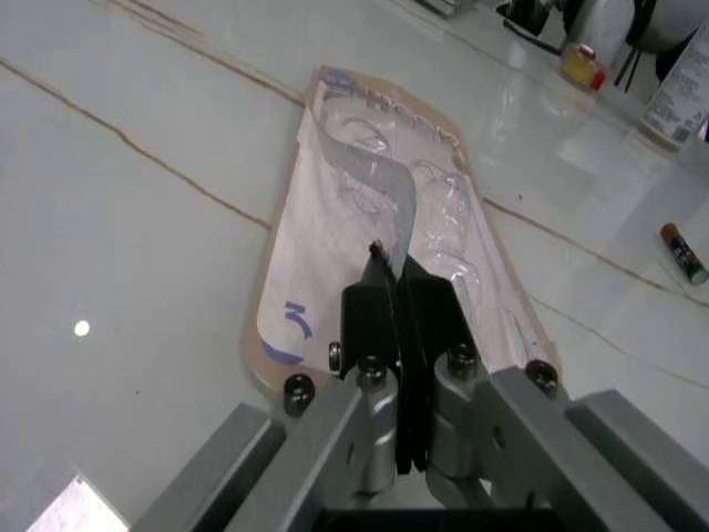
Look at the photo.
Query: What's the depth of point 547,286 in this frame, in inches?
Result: 7.1 inches
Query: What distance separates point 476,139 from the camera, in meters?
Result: 0.261 meters
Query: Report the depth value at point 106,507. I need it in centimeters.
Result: 8.0 centimeters
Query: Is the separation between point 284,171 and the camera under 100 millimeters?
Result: No
